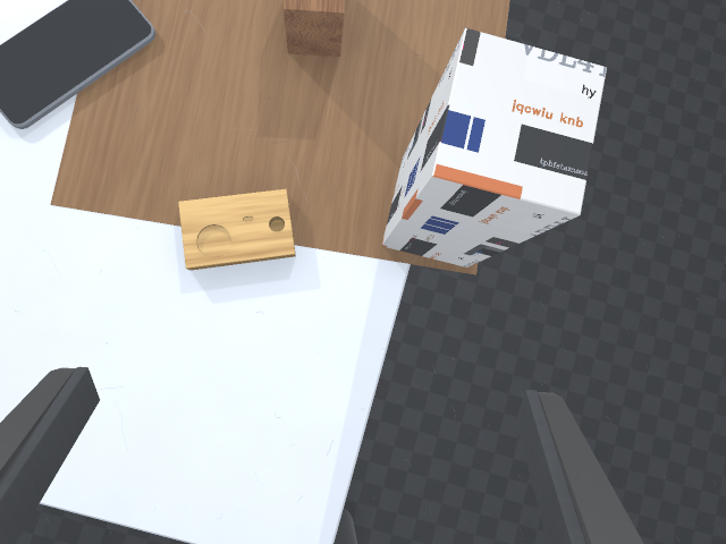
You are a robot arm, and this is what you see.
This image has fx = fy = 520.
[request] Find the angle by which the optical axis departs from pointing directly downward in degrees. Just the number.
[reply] 9
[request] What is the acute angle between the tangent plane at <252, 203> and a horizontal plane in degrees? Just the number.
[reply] 0
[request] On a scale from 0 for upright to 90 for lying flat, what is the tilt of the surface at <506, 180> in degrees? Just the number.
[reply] 90
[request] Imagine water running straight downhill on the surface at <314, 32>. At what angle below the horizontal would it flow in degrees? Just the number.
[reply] 90
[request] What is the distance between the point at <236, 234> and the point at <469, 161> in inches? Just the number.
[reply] 10
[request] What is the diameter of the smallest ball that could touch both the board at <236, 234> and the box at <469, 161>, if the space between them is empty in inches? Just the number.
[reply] 3
